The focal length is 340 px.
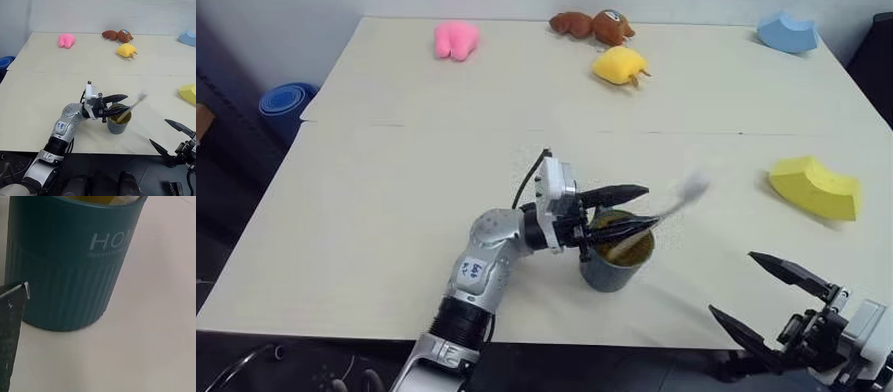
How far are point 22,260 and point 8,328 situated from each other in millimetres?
107

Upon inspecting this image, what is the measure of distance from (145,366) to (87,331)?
0.04m

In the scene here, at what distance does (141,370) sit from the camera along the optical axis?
8.40 inches

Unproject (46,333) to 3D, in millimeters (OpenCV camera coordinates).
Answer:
(-33, 25, 225)

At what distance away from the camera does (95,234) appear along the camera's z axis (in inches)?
6.76

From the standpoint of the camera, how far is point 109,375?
207 mm

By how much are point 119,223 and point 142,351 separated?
91 mm

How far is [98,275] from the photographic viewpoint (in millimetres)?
196

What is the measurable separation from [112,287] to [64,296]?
3.6cm

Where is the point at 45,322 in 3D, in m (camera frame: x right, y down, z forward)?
(-0.032, 0.018, 0.218)

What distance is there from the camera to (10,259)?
20.6 cm

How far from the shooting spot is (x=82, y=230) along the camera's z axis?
169 mm

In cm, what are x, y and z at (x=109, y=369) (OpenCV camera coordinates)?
(0.7, 4.5, 21.0)

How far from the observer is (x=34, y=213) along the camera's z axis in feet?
0.55

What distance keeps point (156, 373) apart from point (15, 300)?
0.14m

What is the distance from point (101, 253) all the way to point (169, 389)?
91 mm

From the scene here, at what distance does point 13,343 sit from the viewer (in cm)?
9.5

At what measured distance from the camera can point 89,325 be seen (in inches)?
9.26
